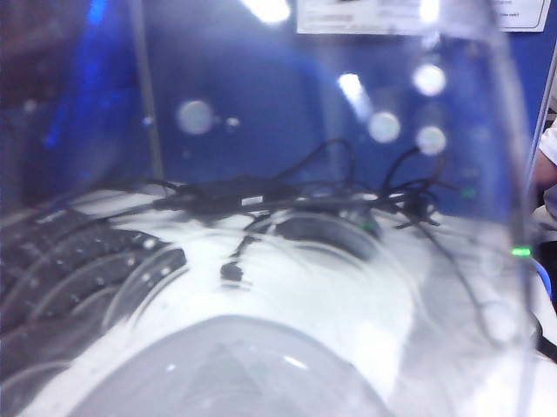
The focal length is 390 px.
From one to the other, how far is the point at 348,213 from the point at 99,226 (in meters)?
0.231

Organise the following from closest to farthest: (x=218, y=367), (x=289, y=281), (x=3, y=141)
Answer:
(x=218, y=367), (x=289, y=281), (x=3, y=141)

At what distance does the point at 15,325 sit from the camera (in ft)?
0.768

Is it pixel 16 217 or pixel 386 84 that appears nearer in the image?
pixel 16 217

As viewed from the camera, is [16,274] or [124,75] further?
[124,75]

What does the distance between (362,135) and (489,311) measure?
0.997ft

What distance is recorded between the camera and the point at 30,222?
0.324 metres

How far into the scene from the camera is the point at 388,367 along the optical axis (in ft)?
0.842

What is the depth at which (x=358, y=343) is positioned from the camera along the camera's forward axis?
264 mm

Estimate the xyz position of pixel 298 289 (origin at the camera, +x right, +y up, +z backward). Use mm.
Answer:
(10, -61, -300)

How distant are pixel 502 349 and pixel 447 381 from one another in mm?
67

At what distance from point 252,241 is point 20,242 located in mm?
179

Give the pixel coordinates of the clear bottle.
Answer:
(287, 261)

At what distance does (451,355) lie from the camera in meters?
0.306

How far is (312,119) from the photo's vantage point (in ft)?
1.945

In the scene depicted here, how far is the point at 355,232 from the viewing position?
1.241ft

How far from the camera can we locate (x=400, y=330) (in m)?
0.285

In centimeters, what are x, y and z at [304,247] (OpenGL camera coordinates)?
(1.6, -3.4, -35.3)
